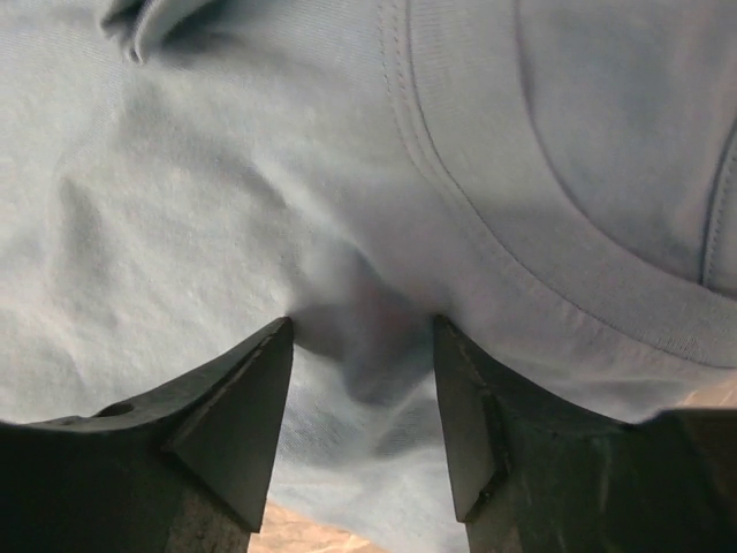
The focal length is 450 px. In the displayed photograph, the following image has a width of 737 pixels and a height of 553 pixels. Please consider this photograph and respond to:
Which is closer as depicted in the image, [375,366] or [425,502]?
[375,366]

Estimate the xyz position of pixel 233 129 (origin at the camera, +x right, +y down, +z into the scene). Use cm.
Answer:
(-4.1, -4.1, 12.7)

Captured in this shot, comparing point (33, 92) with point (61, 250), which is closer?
point (33, 92)

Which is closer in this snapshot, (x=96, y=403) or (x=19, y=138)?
(x=19, y=138)

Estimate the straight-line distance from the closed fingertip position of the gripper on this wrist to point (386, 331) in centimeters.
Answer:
0.9

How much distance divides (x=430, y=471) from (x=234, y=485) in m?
0.101

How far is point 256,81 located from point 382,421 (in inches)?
4.57

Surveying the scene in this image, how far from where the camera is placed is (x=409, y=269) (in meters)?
0.134

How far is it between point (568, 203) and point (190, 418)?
0.102m

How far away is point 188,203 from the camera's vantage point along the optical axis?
136 mm

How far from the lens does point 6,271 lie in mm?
166

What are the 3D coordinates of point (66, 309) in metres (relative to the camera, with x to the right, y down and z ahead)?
(-0.117, 0.013, 0.168)

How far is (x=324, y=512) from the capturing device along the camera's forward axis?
0.657 ft

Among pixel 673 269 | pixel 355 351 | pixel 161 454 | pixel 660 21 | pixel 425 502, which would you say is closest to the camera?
pixel 161 454

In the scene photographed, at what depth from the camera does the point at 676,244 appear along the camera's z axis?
0.120 m

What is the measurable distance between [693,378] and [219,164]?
0.154 meters

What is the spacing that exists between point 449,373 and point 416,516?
0.343 feet

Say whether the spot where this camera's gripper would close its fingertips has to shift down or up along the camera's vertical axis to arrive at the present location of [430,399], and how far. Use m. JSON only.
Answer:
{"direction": "down", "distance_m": 0.025}

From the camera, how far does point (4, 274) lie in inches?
6.56

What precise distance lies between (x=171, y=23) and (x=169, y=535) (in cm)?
11.1

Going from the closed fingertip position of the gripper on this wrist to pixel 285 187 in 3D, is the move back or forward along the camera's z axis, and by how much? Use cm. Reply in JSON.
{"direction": "back", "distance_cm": 1.9}

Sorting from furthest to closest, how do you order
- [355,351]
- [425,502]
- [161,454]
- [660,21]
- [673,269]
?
[425,502]
[355,351]
[673,269]
[660,21]
[161,454]

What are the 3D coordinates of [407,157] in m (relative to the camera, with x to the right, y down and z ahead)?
(0.008, -0.031, 0.120)

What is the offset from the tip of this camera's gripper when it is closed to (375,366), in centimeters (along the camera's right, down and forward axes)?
(0.5, 1.2, 0.2)

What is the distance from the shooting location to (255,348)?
11.4 centimetres

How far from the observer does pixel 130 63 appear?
122 mm

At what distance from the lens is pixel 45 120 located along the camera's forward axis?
5.34 inches
